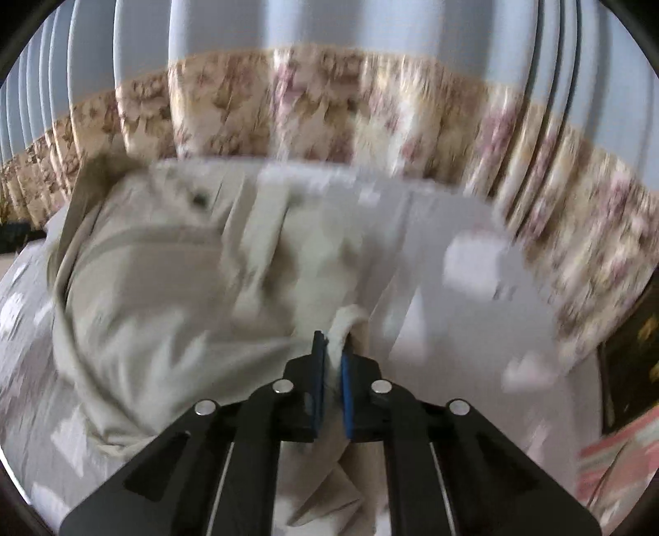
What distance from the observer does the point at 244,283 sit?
0.627ft

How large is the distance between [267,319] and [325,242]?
0.08 m

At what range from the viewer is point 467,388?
0.18 metres

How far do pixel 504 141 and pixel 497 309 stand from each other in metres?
0.35

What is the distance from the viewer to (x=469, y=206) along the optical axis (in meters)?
0.40

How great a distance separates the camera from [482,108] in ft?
1.22

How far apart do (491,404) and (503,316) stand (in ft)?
0.37

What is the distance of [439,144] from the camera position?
0.50m

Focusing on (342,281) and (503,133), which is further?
(503,133)

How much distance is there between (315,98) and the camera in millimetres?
431

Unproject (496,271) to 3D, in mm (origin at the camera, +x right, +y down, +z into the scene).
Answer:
(223, 1, 289)

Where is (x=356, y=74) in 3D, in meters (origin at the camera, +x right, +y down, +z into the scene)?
(0.056, -0.417, 0.416)

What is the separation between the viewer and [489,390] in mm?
179

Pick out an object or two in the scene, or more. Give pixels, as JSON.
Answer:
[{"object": "garment", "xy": [344, 325]}, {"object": "pink patterned cloth", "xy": [618, 466]}]

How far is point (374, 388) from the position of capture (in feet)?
0.24

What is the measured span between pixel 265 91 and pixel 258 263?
500 millimetres

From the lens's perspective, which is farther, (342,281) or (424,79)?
(424,79)

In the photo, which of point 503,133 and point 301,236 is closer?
point 301,236
